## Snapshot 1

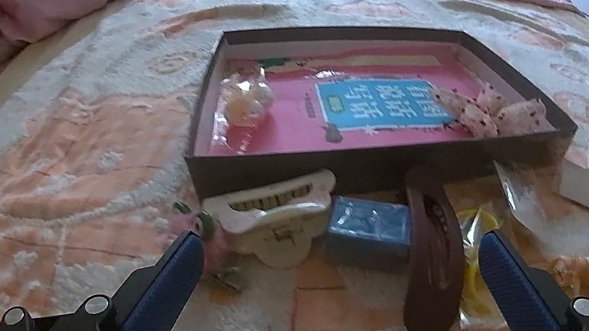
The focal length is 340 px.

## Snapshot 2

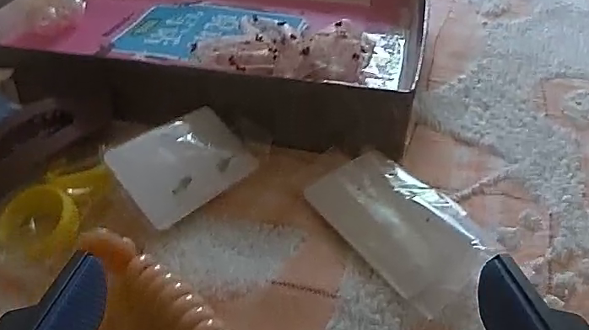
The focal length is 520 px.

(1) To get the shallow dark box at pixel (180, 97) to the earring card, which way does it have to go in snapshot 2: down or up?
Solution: Down.
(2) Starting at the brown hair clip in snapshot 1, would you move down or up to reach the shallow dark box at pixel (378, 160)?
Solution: Up.
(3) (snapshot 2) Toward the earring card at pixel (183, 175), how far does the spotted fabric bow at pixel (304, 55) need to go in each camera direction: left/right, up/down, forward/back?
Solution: Left 0.051 m, down 0.054 m, back 0.027 m.
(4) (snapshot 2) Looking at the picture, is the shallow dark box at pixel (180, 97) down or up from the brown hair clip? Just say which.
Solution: Up.
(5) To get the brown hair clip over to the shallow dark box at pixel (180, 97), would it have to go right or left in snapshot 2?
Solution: Right.
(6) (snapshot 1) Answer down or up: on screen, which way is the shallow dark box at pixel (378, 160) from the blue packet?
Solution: Up.
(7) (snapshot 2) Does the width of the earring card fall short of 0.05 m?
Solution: Yep.
